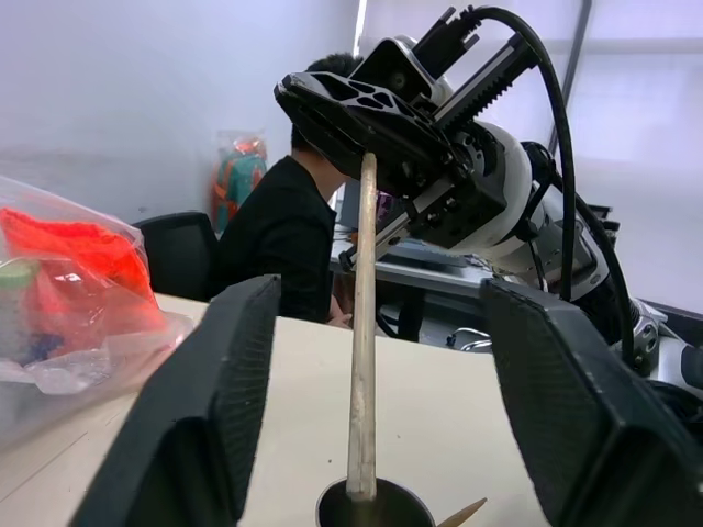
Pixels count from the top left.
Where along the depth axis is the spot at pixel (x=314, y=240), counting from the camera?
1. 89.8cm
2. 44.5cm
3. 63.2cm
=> 1. 89.8cm
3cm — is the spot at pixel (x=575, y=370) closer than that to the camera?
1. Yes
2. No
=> 2. No
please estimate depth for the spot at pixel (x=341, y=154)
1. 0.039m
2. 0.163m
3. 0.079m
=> 2. 0.163m
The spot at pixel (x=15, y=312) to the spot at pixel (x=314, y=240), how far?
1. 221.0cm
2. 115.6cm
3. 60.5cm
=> 3. 60.5cm
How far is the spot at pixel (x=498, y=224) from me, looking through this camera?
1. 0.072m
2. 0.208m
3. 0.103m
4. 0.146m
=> 2. 0.208m
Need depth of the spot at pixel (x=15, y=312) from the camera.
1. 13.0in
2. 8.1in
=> 1. 13.0in
